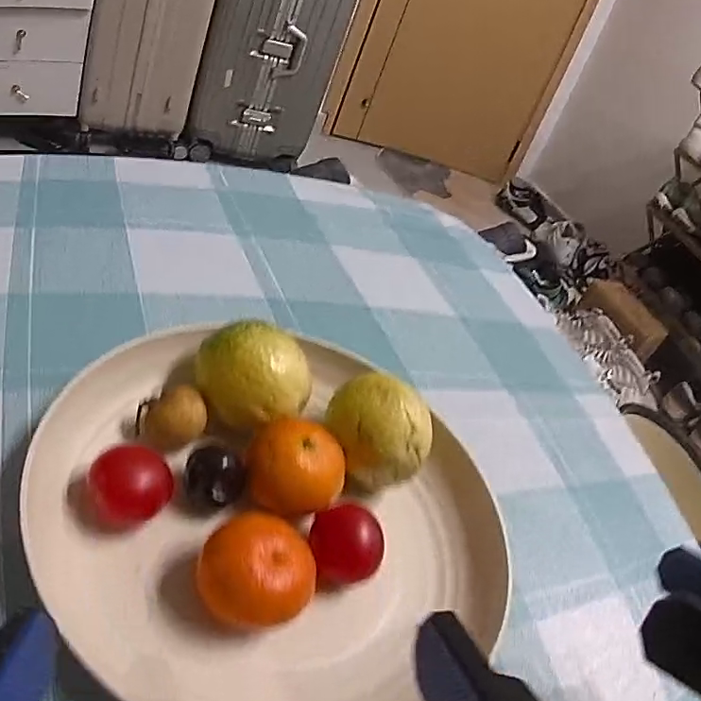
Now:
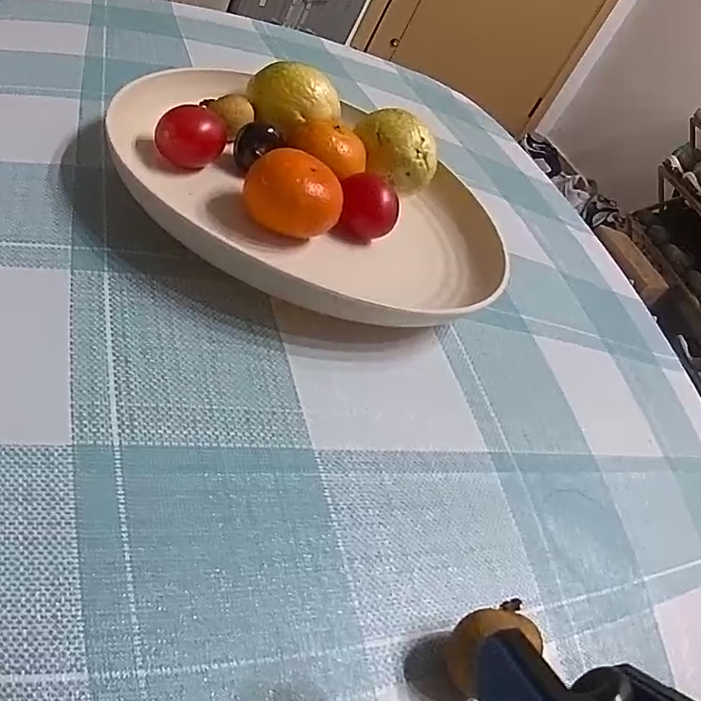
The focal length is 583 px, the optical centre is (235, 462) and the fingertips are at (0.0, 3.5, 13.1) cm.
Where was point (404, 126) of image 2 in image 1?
[390, 417]
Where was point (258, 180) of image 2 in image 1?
[213, 568]
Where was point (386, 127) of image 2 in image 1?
[368, 418]
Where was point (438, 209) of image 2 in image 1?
[430, 476]
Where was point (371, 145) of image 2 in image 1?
[350, 442]
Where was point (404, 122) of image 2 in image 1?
[390, 411]
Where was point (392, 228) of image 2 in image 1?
[376, 570]
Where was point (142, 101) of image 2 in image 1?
[74, 412]
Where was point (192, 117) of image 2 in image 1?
[129, 466]
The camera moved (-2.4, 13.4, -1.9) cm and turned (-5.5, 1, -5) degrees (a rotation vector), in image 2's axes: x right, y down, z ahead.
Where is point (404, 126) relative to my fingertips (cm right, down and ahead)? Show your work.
Same point in image 1: (390, 417)
Lens distortion: too large to triangulate
Estimated depth: about 25.3 cm
Right of the camera: about 8.7 cm
Down from the camera: about -17.2 cm
From the fingertips = (right, down, depth) - fingertips = (8.7, -17.2, 25.3) - (0.0, 3.5, 13.1) = (8.7, -20.7, 12.2) cm
If I closed now, would that point be between the fingertips? no
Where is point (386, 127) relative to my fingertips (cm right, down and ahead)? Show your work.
Same point in image 1: (368, 418)
Lens distortion: too large to triangulate
Estimated depth: about 25.5 cm
Right of the camera: about 7.7 cm
Down from the camera: about -17.2 cm
From the fingertips = (right, down, depth) - fingertips = (7.7, -17.2, 25.5) - (0.0, 3.5, 13.1) = (7.7, -20.7, 12.4) cm
If I closed now, would that point be between the fingertips? no
